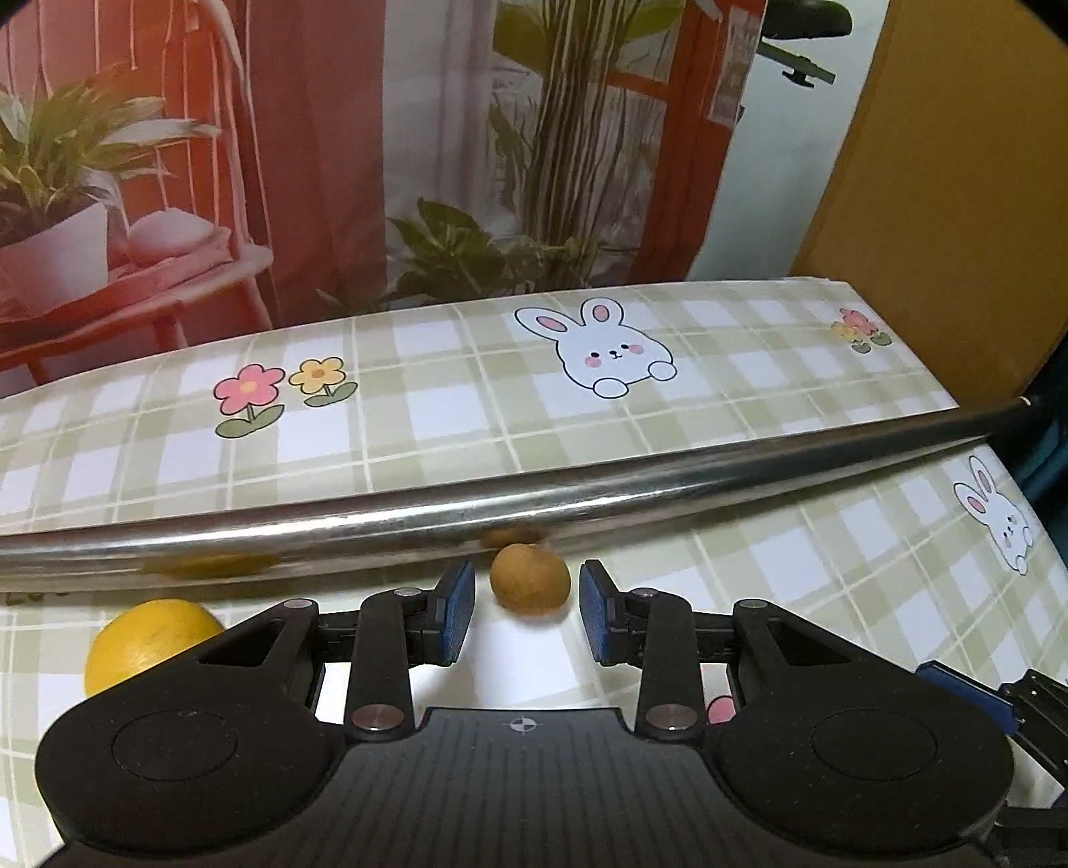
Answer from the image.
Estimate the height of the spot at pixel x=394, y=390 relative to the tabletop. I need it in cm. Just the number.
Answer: 0.0
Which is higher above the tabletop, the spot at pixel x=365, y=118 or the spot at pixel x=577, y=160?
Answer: spot at pixel x=365, y=118
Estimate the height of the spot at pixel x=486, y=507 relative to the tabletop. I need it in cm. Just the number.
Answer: 2.5
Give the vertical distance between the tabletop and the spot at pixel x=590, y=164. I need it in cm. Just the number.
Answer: 2.8
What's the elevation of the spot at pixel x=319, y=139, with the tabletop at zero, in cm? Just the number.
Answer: 6.8
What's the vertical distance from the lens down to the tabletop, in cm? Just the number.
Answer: 16.1
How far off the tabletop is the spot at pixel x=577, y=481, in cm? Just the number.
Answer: 2.5
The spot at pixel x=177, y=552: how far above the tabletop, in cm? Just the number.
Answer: 2.6
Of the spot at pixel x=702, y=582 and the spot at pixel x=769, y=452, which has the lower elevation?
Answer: spot at pixel x=702, y=582
